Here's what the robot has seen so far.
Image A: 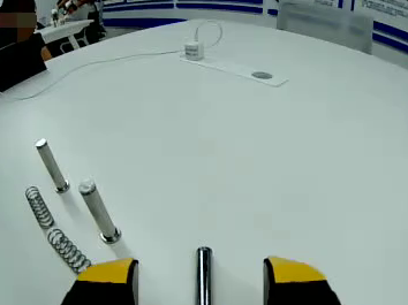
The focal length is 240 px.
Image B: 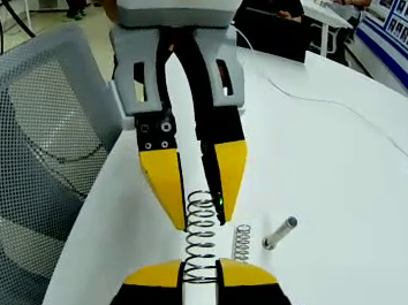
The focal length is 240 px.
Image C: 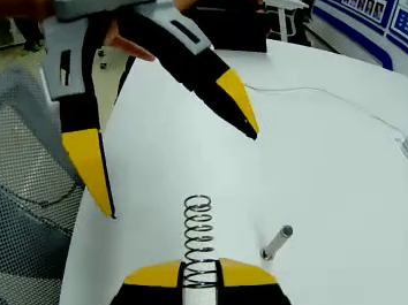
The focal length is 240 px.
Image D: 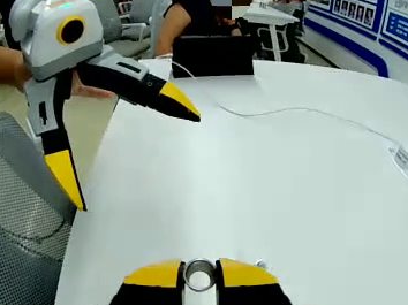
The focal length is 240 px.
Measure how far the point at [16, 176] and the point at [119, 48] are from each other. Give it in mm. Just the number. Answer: 2086
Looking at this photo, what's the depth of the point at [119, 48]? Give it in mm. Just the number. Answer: 1989
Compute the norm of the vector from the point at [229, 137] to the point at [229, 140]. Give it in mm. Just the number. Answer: 6
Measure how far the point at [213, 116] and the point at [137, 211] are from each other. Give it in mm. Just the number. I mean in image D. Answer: 252
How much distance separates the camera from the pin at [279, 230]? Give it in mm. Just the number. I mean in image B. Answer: 225
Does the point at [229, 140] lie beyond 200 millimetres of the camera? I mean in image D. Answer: Yep.
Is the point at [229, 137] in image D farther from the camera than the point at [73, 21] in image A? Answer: Nope.
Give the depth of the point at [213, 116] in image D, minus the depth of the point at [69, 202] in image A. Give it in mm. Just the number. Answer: 274
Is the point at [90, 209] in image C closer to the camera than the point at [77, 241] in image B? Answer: Nope.
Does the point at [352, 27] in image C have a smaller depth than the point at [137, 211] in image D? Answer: Nope.
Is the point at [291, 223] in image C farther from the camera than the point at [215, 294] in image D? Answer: Yep.
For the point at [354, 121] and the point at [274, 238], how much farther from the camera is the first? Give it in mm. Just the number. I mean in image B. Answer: 239
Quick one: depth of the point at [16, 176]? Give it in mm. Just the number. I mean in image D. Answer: 232
